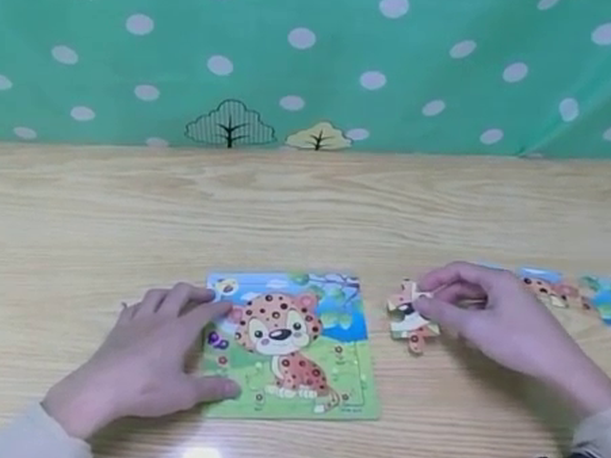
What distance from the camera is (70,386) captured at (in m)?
0.469

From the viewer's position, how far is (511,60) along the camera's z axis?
64.9 cm

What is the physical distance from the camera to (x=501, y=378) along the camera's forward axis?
60.0 centimetres

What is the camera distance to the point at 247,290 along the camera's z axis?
2.065ft

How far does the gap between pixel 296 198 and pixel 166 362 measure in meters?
0.280

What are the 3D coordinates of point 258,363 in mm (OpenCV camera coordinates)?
(-43, 128, 585)

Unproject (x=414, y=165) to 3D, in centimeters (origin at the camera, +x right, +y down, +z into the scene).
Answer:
(12.8, -8.4, 76.3)

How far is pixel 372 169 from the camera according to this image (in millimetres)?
753

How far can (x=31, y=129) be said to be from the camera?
0.700 meters

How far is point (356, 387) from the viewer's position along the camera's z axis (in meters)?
0.580

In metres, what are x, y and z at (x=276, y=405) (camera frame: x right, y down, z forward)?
(-0.027, 0.160, 0.565)

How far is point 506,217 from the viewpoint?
72.6 cm

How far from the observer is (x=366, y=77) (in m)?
0.640

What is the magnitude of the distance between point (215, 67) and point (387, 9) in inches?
7.10
